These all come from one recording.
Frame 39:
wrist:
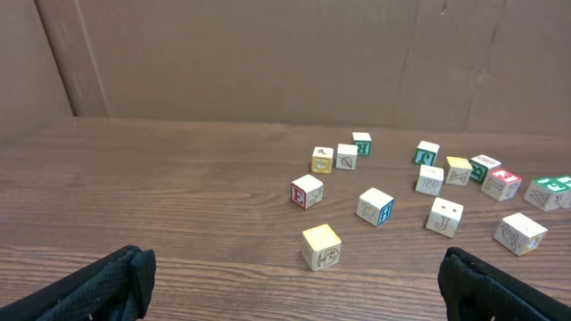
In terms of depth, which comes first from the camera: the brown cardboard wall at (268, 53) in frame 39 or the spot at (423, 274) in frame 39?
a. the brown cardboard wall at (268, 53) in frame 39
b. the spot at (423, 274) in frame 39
b
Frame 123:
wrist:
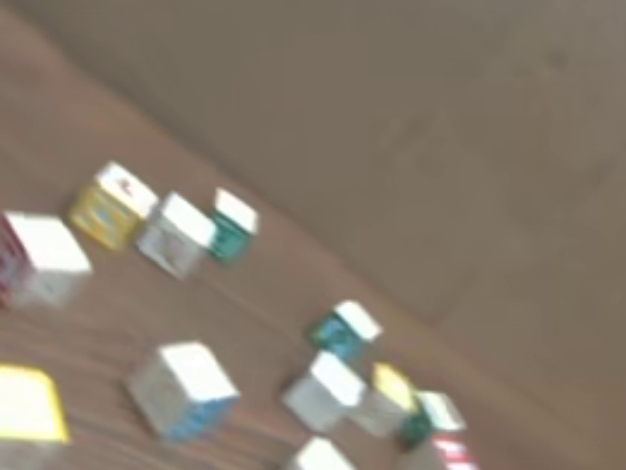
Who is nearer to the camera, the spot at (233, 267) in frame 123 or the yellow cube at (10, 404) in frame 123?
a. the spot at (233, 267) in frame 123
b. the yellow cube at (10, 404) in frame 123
b
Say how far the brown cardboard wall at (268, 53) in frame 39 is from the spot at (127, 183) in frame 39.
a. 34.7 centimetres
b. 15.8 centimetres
a
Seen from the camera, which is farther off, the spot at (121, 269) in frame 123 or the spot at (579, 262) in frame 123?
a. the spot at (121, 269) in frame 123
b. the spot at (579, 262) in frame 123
b
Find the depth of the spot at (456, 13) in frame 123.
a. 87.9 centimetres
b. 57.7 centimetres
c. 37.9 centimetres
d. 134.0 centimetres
b
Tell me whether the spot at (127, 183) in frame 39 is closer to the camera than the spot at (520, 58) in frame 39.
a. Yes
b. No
a
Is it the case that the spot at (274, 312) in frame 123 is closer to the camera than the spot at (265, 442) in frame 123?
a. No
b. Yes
a
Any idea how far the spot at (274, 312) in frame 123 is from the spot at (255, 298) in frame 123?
1.6 centimetres
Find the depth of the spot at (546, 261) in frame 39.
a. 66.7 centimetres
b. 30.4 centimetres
b
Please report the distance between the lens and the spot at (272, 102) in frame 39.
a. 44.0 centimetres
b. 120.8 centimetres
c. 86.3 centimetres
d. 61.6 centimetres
d
